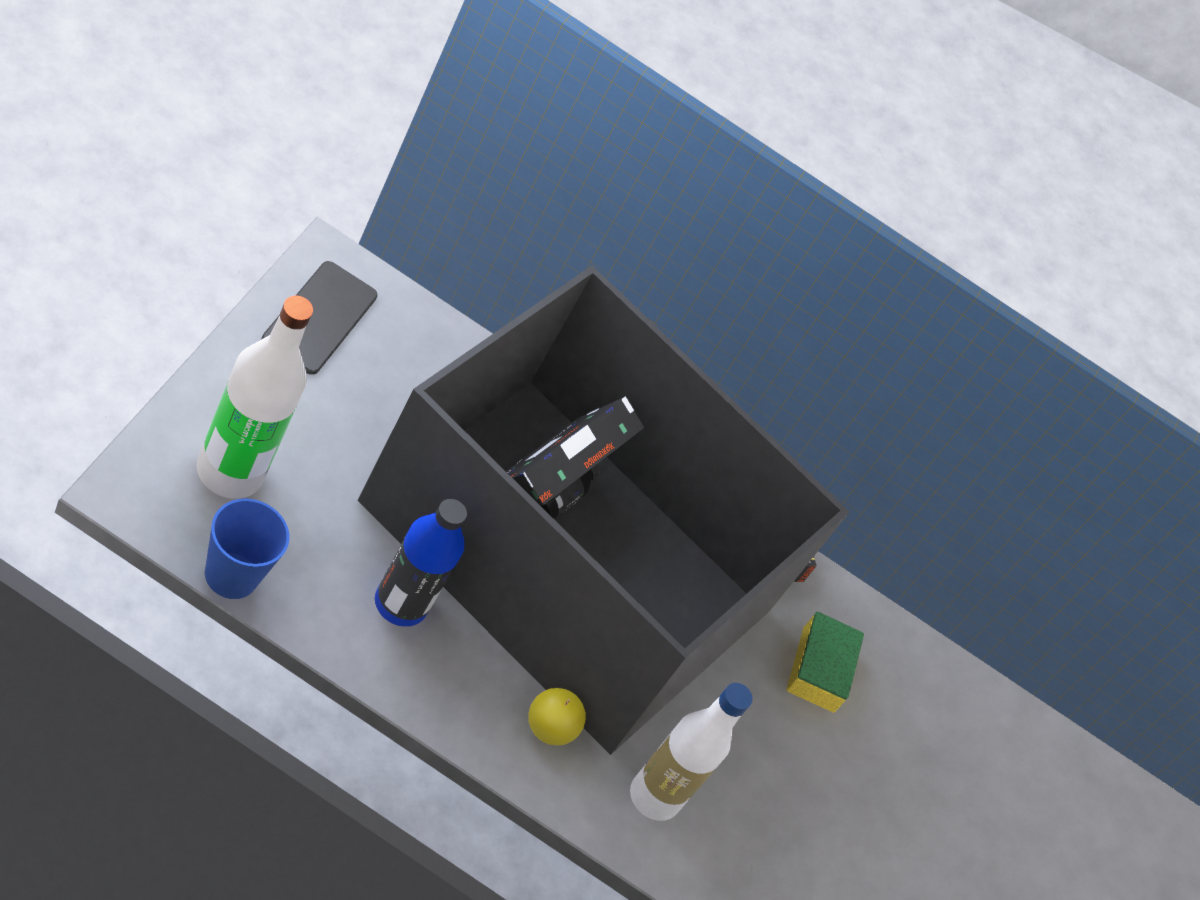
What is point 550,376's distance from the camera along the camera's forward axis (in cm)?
280.3

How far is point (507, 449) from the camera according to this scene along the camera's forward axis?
2764mm

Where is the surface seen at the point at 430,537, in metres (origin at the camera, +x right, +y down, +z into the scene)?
(-0.176, 0.091, 2.470)

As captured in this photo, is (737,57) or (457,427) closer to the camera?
(457,427)

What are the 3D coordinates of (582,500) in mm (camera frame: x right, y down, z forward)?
(-20, 59, 2761)

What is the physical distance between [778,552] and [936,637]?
0.869 feet

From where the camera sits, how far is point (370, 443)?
2.70 meters

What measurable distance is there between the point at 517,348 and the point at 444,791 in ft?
3.60

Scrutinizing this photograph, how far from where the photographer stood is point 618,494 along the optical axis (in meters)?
2.79

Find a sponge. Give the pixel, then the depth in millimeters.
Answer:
(825, 662), 2709 millimeters

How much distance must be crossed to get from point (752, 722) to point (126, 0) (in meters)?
2.14

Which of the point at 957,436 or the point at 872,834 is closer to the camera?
the point at 872,834

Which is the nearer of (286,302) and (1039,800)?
(286,302)

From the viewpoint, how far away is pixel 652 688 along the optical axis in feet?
8.13

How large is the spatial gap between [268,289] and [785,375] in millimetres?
716

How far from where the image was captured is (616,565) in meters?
2.73

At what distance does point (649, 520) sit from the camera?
2.78 m

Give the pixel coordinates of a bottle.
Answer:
(688, 755)

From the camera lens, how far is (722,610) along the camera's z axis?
2744mm
